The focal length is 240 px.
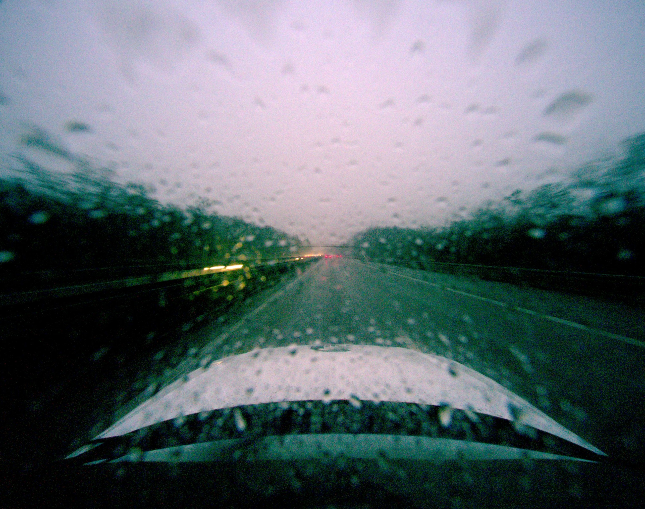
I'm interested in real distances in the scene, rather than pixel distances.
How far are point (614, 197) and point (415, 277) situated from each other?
41822 millimetres

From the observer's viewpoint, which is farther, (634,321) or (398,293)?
(398,293)

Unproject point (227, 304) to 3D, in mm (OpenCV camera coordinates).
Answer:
(-2981, 1527, 7207)

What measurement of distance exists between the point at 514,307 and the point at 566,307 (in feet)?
4.31

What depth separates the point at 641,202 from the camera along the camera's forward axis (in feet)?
106

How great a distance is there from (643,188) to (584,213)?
6742 mm

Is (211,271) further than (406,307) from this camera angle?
Yes

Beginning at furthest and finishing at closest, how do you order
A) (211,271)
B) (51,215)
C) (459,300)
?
(51,215), (211,271), (459,300)

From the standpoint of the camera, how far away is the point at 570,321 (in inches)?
207

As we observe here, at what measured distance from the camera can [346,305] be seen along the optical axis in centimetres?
728

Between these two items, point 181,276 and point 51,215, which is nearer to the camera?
point 181,276

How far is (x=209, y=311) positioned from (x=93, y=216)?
146ft

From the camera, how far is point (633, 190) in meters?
33.3

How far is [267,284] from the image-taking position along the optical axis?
12.1 m

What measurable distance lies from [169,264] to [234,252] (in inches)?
513

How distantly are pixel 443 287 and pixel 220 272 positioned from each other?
616 inches

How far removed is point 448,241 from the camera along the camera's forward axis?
2252 inches

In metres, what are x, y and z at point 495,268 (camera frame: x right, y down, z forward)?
(9.79, 0.90, 14.00)

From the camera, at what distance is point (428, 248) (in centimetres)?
2315

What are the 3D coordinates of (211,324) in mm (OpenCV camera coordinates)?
(-2569, 1566, 5368)

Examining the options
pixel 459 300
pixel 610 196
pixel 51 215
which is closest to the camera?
pixel 459 300

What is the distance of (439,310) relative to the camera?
6.41 m

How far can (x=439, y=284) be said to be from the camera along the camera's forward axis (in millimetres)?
11702
